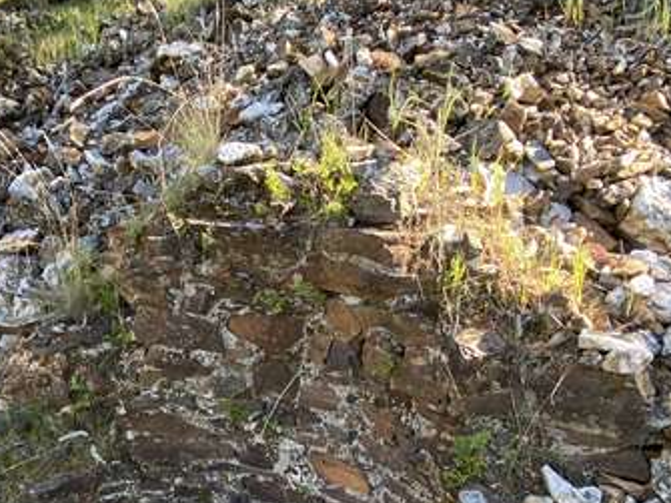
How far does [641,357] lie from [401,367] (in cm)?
72

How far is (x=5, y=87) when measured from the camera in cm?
539

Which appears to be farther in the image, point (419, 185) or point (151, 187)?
point (151, 187)

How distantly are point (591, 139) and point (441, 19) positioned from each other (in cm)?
131

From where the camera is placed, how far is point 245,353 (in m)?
2.96

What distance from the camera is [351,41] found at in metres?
3.93

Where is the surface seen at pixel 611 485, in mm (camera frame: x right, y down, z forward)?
(805, 690, 2333)

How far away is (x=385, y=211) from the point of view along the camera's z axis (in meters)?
2.76

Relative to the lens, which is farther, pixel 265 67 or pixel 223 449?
pixel 265 67

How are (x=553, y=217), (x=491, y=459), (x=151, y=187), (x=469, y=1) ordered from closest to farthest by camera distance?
(x=491, y=459) → (x=553, y=217) → (x=151, y=187) → (x=469, y=1)

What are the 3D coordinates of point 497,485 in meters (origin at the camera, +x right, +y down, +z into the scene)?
(0.49, 0.72, 2.41)

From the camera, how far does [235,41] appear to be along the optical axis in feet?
15.3

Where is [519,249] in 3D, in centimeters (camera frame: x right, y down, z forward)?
(57, 1, 261)

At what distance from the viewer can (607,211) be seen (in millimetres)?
2958

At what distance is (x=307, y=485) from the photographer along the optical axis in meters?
2.88

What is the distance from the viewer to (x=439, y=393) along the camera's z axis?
8.45 feet

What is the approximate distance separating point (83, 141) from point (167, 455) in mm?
1977

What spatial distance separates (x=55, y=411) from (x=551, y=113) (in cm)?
227

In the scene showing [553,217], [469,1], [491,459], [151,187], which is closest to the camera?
[491,459]

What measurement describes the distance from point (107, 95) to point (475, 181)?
265 centimetres

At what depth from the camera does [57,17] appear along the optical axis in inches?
262

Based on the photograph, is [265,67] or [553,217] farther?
[265,67]

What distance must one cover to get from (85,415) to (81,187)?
50.8 inches
